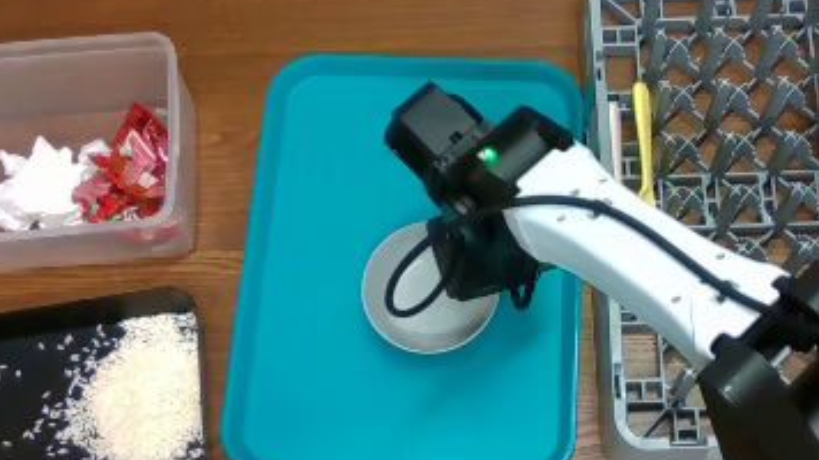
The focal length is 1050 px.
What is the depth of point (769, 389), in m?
0.504
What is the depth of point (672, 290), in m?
0.548
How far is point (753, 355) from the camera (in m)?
0.507
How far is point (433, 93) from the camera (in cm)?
71.4
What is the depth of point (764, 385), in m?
0.502
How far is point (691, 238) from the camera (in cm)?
56.6
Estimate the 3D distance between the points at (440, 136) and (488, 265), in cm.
11.9
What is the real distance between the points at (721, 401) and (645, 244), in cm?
10.5
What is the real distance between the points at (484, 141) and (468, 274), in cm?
17.9
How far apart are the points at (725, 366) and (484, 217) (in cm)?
20.4
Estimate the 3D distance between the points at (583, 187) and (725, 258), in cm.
10.1
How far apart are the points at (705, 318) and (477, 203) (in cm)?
18.2
